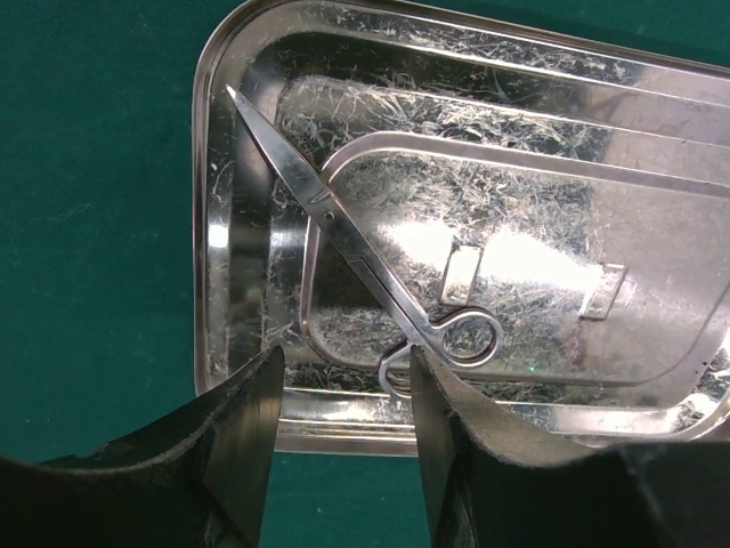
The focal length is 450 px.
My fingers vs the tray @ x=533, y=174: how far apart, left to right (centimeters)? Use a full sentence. With respect to the gripper tips, the lateral displacement of the tray @ x=533, y=174 is 6.4 centimeters right.
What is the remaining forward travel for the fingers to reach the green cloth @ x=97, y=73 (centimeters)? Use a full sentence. In the gripper's forward direction, the gap from the tips to the green cloth @ x=97, y=73 measures 4.9 centimeters.
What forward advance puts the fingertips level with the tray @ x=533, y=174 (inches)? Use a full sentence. Counting only the direction the gripper points, the tray @ x=533, y=174 is ahead of the jaw tips by 1.8 inches.
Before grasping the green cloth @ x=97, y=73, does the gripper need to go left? yes
